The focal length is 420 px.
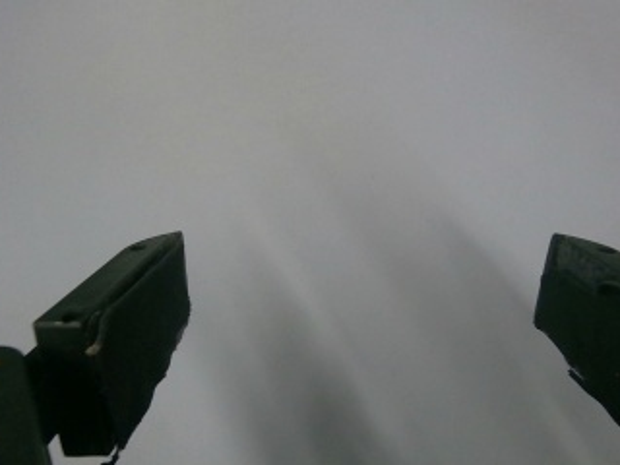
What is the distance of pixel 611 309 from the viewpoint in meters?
0.07

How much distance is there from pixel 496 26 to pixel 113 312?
257 mm

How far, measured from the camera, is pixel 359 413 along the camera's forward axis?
0.485 feet

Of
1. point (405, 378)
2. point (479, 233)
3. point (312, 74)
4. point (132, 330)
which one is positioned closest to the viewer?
point (132, 330)

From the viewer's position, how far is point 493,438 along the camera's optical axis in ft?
0.47

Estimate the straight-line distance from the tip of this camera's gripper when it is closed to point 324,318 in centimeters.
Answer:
5.9

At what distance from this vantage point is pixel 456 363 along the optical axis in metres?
0.15

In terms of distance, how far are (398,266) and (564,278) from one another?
0.09m

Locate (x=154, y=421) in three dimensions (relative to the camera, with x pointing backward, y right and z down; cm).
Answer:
(-15.0, -5.5, 6.7)

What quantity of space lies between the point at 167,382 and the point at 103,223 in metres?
0.08

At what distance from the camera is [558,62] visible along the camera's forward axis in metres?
0.22

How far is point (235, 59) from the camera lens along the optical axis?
23.1 centimetres

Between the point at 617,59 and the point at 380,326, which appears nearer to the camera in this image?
the point at 380,326

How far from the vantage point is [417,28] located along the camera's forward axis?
0.24 metres

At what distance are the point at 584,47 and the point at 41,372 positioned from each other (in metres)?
0.28

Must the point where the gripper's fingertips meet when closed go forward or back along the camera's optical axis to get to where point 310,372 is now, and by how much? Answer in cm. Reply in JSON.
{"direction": "forward", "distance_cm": 4.3}

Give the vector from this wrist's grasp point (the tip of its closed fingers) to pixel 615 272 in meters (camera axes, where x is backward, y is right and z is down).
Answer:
(0.040, 0.042, 0.001)

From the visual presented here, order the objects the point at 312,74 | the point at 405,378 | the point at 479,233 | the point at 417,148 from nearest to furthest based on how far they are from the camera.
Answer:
the point at 405,378 < the point at 479,233 < the point at 417,148 < the point at 312,74

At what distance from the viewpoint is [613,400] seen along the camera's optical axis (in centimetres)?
7.2

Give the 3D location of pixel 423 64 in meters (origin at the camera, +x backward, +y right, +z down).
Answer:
(-0.225, 0.061, -0.091)

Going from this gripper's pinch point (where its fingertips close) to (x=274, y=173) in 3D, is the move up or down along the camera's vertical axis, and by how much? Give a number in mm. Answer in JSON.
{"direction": "up", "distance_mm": 34}

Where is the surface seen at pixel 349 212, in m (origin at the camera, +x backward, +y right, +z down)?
(-0.185, 0.017, -0.009)

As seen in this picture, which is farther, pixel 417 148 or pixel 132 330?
pixel 417 148

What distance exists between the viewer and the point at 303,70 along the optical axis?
22.5 centimetres

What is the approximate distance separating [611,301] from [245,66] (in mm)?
206

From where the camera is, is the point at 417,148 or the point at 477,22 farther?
the point at 477,22

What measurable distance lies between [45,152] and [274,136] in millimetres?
111
